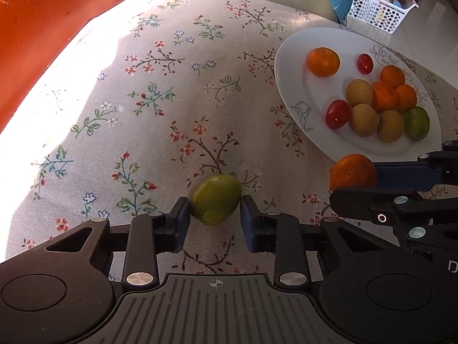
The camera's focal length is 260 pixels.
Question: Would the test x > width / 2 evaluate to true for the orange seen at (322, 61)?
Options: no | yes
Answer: yes

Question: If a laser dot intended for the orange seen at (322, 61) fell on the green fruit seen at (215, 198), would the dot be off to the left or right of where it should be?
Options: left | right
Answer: left

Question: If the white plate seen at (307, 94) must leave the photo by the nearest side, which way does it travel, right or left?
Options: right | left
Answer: right

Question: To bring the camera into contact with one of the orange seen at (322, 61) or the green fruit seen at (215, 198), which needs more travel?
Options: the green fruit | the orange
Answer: the orange

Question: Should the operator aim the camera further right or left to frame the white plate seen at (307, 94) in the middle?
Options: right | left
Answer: right

